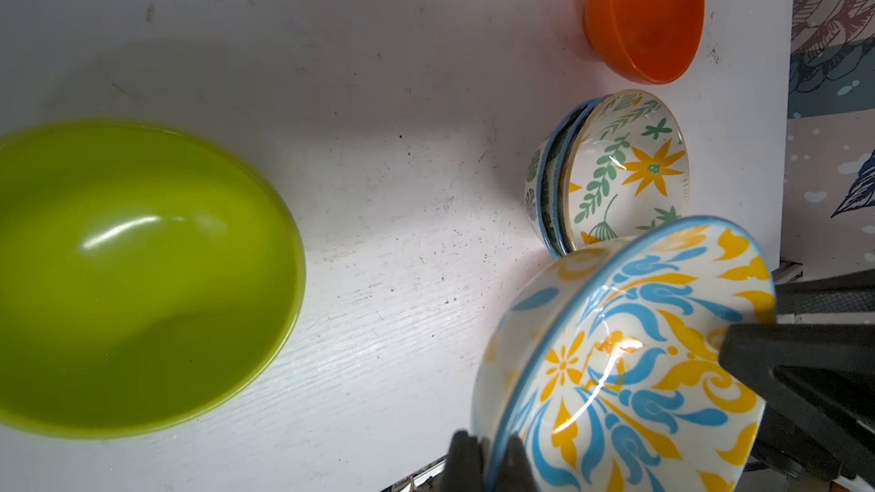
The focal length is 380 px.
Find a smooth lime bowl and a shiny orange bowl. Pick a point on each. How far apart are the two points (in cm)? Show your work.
Smooth lime bowl: at (133, 267), depth ~ 17.2 cm
Shiny orange bowl: at (644, 12), depth ~ 31.1 cm
Difference across the image ~ 34.6 cm
Depth difference = 31.1 - 17.2 = 13.9 cm
Total distance = sqrt(difference across the image**2 + depth difference**2) = sqrt(34.6**2 + 13.9**2) = 37.3 cm
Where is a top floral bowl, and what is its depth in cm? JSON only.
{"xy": [603, 379], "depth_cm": 16.0}
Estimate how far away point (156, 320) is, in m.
0.179
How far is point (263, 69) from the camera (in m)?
0.199
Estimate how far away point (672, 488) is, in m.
0.143
